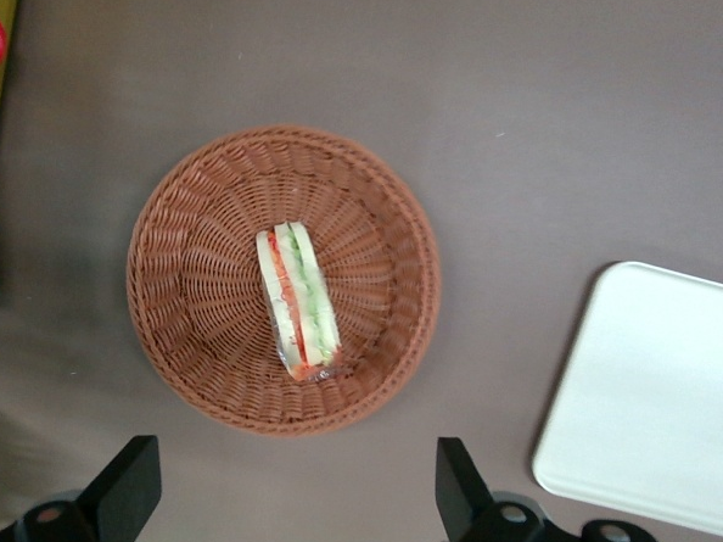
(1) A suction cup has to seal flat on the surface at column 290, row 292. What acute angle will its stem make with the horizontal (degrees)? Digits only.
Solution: 54
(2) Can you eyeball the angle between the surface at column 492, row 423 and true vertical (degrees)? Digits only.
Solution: 90
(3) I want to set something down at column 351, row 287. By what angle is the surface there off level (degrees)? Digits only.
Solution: 4
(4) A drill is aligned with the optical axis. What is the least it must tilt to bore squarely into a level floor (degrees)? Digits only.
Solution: 7
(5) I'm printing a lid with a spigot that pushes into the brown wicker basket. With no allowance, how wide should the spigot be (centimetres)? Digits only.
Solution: 27.6
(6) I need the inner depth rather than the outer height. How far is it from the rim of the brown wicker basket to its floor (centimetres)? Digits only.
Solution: 4.7
